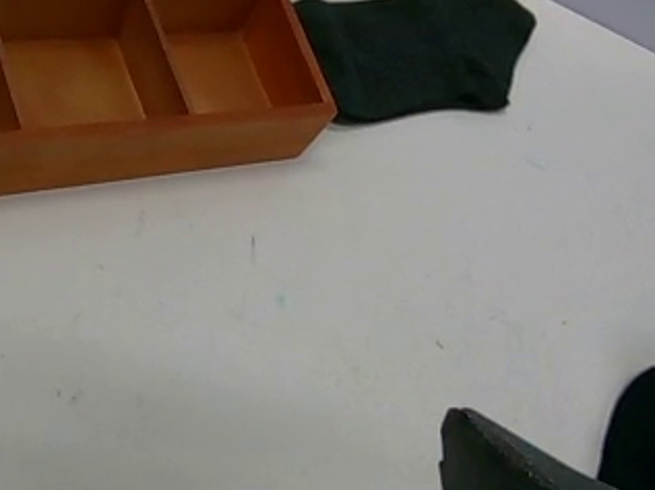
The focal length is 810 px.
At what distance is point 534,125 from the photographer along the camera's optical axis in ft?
2.026

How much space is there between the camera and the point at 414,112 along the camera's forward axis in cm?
55.8

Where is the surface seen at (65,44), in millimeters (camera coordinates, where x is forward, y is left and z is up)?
(438, 143, 109)

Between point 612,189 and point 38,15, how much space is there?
425 millimetres

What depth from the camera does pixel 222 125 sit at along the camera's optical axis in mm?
416

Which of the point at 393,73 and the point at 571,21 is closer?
the point at 393,73

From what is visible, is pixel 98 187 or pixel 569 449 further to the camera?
pixel 569 449

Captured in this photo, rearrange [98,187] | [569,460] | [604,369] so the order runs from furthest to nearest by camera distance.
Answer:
1. [604,369]
2. [569,460]
3. [98,187]

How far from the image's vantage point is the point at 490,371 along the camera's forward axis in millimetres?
493

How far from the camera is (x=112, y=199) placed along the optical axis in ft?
1.362

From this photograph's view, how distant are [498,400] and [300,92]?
214 mm

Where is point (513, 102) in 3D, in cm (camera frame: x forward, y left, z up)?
(61.7, -13.3, 10.2)

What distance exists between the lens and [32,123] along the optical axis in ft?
1.333

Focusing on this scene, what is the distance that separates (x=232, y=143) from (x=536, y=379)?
236mm

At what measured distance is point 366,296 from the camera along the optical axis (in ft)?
1.544

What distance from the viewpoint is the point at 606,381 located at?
538 millimetres

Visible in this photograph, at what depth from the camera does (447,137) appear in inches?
22.23

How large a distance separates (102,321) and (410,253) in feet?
0.658

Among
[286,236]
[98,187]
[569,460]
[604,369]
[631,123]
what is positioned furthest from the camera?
[631,123]

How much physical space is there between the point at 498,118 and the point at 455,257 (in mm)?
132

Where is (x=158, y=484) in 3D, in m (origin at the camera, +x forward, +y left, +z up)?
(0.361, 0.078, -0.111)

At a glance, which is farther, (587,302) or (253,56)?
(587,302)

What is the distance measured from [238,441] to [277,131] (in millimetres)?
168
